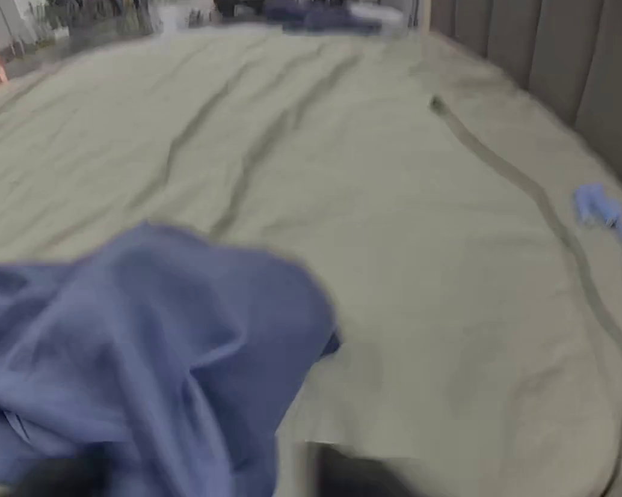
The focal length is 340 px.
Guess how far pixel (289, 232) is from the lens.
about 265 mm
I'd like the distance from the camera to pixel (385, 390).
about 187 mm
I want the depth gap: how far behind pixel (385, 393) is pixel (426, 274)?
about 66 mm
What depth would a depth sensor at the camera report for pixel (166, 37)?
about 833 mm
